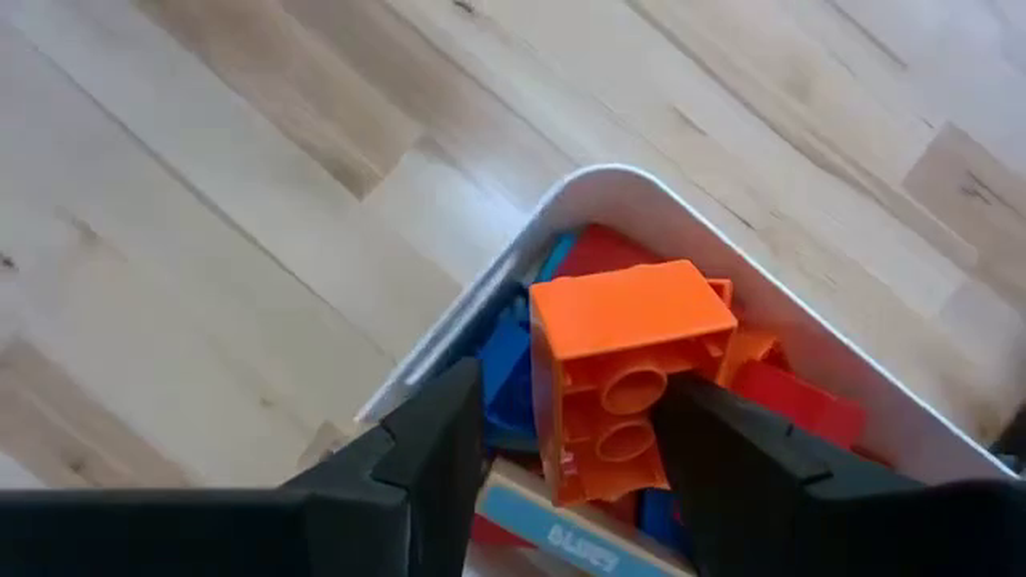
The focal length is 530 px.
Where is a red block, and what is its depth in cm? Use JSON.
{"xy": [824, 414], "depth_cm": 16.0}
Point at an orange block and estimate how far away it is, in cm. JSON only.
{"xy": [632, 326], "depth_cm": 8.7}
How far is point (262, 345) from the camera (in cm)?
22.9
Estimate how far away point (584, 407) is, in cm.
9.6
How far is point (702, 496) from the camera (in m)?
0.082
